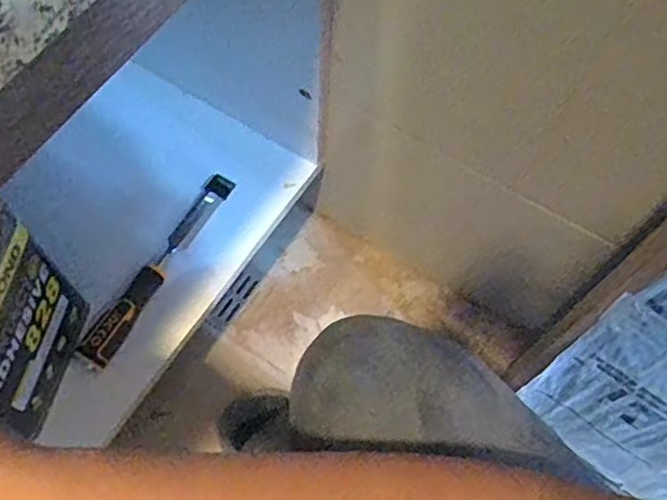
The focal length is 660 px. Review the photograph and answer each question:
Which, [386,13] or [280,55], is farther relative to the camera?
[280,55]

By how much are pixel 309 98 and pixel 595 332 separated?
0.387 m

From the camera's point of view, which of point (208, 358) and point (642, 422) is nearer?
point (642, 422)

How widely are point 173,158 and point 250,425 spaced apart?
1.134 ft

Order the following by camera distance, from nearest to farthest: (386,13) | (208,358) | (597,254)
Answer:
(386,13) → (597,254) → (208,358)

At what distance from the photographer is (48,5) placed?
27.1 cm

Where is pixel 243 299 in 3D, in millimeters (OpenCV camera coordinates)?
(-130, 72, 945)

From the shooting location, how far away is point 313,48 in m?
0.670

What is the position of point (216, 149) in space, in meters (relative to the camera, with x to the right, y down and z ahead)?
(-0.148, -0.127, 0.825)

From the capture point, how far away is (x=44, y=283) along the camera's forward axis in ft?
2.048

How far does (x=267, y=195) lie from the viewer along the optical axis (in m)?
0.817

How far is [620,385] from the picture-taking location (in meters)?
0.592

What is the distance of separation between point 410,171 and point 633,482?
0.427 meters

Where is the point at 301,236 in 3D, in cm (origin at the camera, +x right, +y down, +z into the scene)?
(-4.8, -2.1, 98.4)

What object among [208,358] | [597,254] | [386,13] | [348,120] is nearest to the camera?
[386,13]

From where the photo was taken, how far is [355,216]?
90.8cm

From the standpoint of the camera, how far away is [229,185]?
817mm

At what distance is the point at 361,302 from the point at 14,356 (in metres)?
0.475

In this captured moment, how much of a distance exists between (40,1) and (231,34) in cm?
48.1

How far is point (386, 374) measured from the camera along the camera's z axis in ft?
1.229

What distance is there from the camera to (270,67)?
73.5 centimetres

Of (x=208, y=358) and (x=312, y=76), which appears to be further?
(x=208, y=358)

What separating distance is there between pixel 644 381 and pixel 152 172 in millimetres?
587
